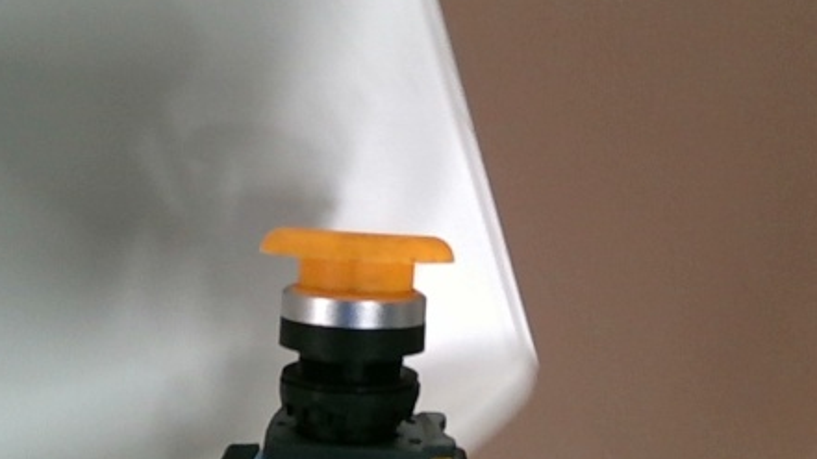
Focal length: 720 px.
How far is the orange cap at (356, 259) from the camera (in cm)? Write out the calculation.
True size ~ 1.3 cm
Edges: (354, 295), (358, 234)
Size in pixels = sqrt((358 - 354)**2 + (295 - 234)**2) = 61 px
Depth = focal length * true size / size in pixels = 720 * 1.3 / 61 = 15.3 cm
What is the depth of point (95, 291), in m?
0.154
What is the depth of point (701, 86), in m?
0.457
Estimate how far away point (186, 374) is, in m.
0.162
